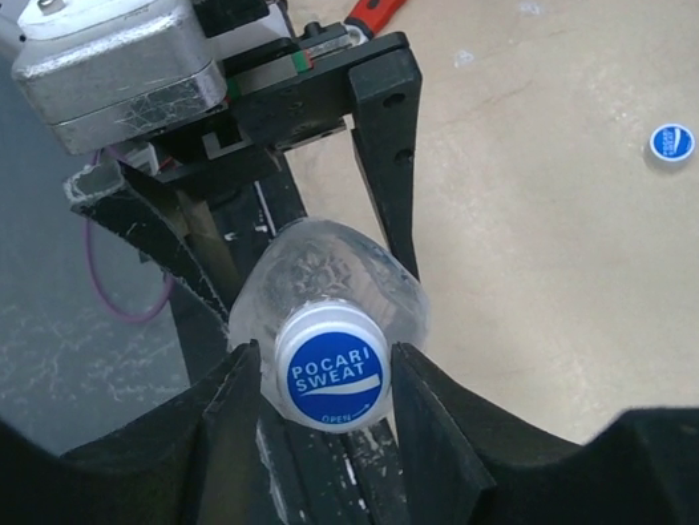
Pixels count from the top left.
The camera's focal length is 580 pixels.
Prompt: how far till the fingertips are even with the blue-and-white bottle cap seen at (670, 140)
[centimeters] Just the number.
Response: 25.5

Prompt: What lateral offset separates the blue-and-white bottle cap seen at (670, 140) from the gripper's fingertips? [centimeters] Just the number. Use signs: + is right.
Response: 24.8

